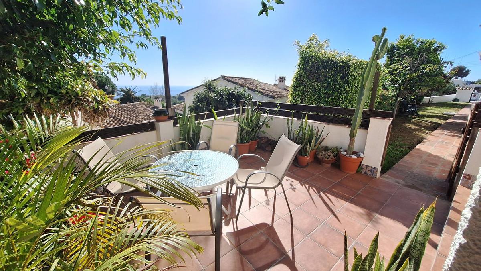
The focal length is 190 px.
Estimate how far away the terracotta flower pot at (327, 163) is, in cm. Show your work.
Edge pixels: (319, 160), (335, 160)
Physical size ≈ 31.6 cm
Size in pixels = 335 - 319 = 16 px
Distance from the camera = focal length × physical size / size in pixels = 190 × 31.6 / 16 = 375.2 cm
